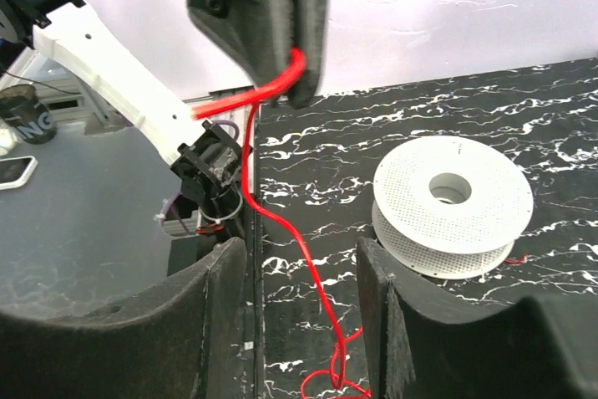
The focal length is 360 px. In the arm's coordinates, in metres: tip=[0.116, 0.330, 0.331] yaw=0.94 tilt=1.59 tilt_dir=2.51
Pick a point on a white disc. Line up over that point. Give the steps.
White disc: at (436, 264)
Spot straight below the gripper: below the image
Gap right in the image ≈ 0.136 m
Gap up in the image ≈ 0.164 m
Image right, in the arm's axes = (cos(yaw), sin(yaw)) = (cos(0.94), sin(0.94)) = (0.590, 0.808)
Image up, in the arm's axes = (-sin(yaw), cos(yaw)) = (-0.808, 0.590)
Move = gap right * image right + gap up * image up = 0.136 * (0.590, 0.808) + 0.164 * (-0.808, 0.590) = (-0.052, 0.207) m
Target = tip + move = (0.116, 0.330) + (-0.052, 0.207) = (0.064, 0.537) m
Length of the move = sqrt((-0.052)^2 + 0.207^2) = 0.213 m
Lined up to begin with (within 0.02 m)? 0.213 >= 0.02, so no
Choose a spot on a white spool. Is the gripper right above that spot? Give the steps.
White spool: at (431, 176)
Spot straight below the gripper: below the image
Gap right in the image ≈ 0.141 m
Gap up in the image ≈ 0.260 m
Image right, in the arm's axes = (cos(yaw), sin(yaw)) = (cos(0.94), sin(0.94)) = (0.590, 0.808)
Image up, in the arm's axes = (-sin(yaw), cos(yaw)) = (-0.808, 0.590)
Move = gap right * image right + gap up * image up = 0.141 * (0.590, 0.808) + 0.260 * (-0.808, 0.590) = (-0.127, 0.267) m
Target = tip + move = (0.116, 0.330) + (-0.127, 0.267) = (-0.011, 0.597) m
Length of the move = sqrt((-0.127)^2 + 0.267^2) = 0.296 m
Lined up (within 0.02 m)? 0.296 >= 0.02, so no
